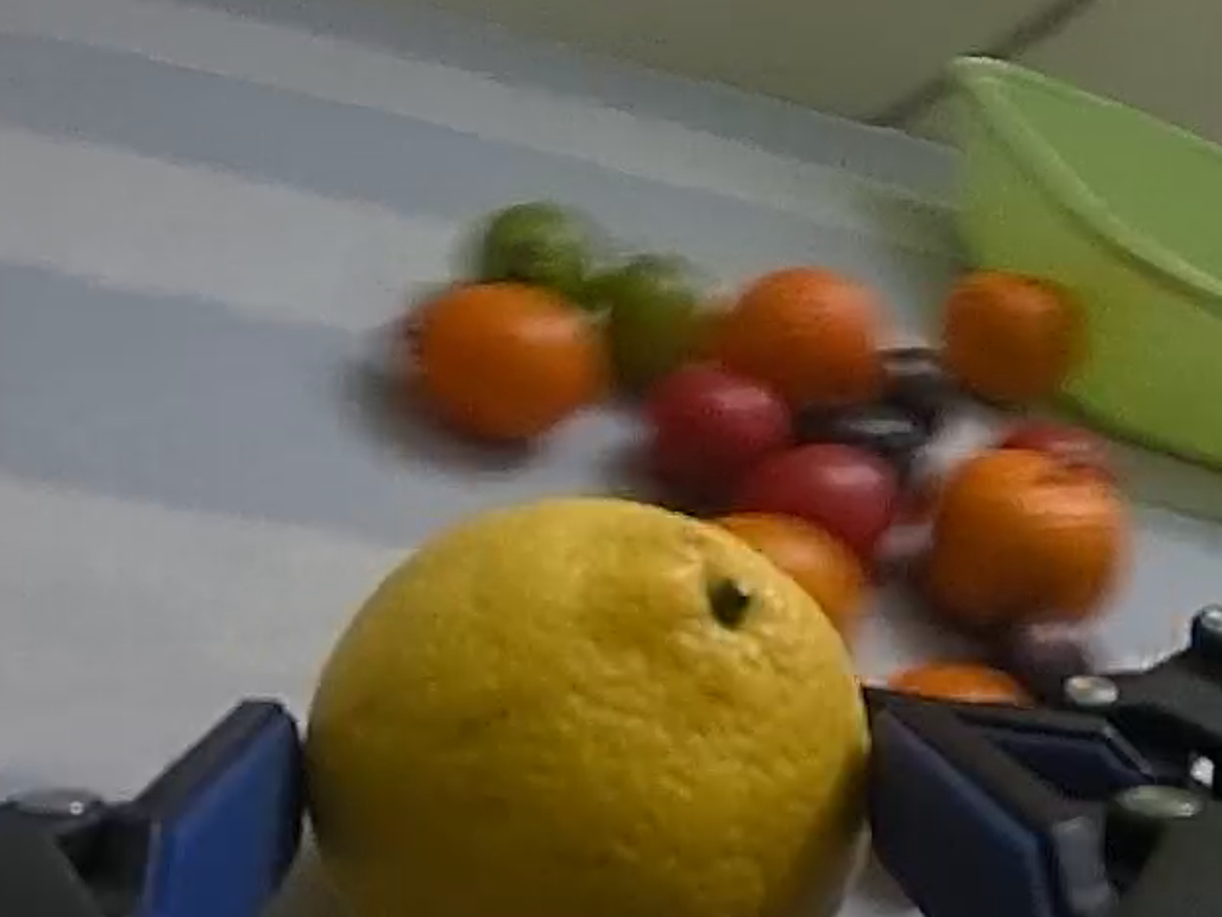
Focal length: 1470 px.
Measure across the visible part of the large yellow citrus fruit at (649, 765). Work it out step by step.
Real size: about 5.5 cm
Edge pixels: (305, 759), (866, 769)
Size in the image = sqrt((866 - 305)^2 + (769 - 759)^2) = 561 px
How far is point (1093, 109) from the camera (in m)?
0.492
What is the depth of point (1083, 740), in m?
0.181
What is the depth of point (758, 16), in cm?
54.3
